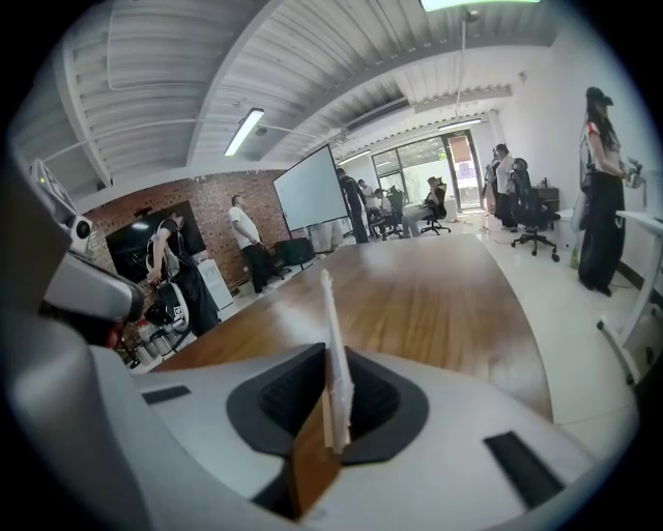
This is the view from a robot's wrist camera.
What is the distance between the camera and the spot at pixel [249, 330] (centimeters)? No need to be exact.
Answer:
I'd say 32 cm.
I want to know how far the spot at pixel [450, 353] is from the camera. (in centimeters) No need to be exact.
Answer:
Roughly 15 cm.
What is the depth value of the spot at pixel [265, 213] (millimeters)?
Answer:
About 3623 mm.
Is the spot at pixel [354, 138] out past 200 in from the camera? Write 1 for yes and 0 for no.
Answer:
0
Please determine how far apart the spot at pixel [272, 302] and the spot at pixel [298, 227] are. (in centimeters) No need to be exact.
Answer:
Roughly 222 cm.
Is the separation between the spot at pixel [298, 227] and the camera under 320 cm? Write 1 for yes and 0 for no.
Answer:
1
